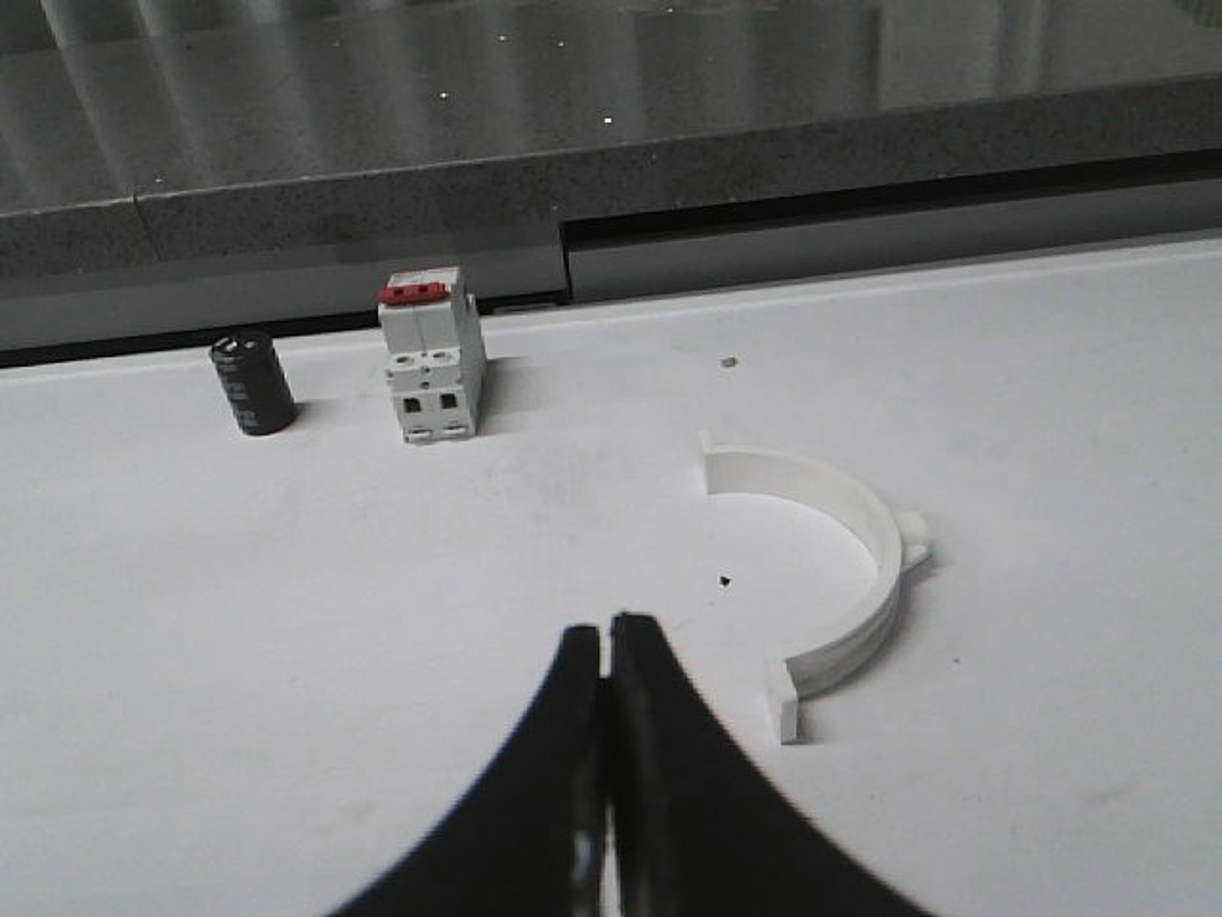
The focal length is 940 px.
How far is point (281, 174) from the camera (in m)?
0.53
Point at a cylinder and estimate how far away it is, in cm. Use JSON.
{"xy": [243, 358], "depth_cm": 46.1}
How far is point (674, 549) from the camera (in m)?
0.38
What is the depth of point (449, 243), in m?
0.55
